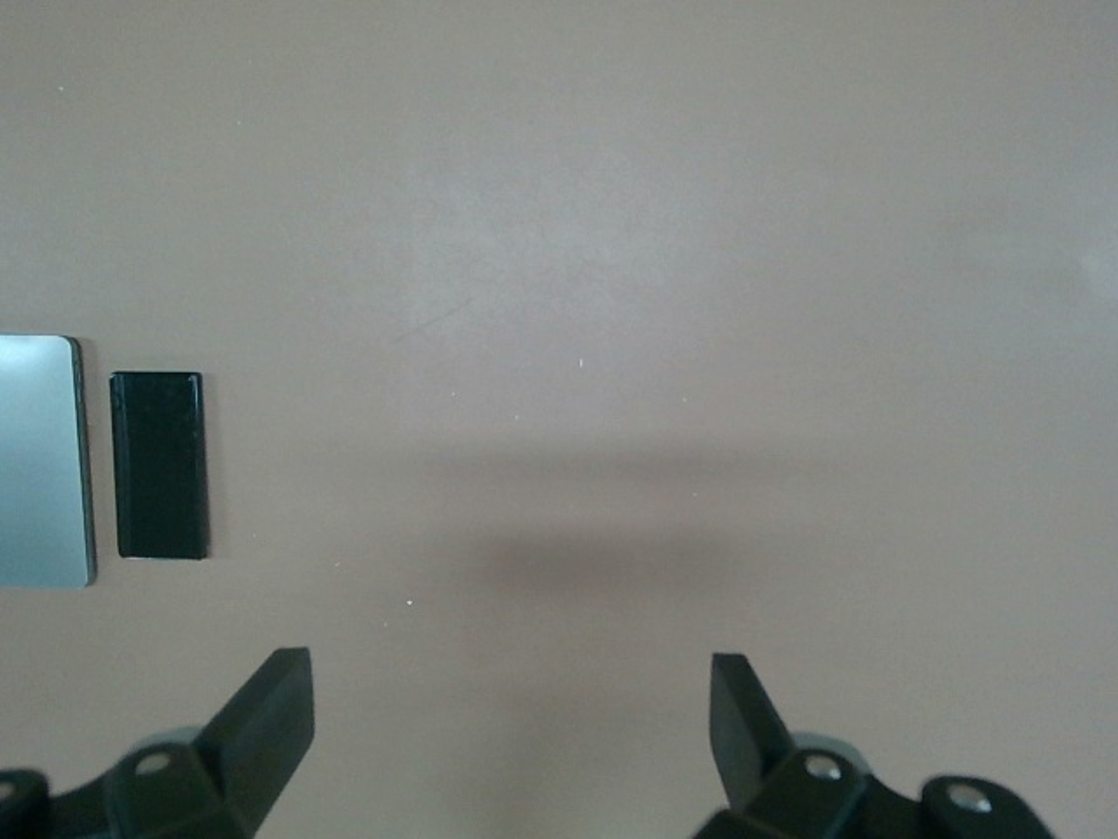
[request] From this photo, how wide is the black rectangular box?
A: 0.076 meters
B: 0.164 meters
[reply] A
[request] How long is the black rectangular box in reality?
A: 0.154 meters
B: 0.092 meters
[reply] A
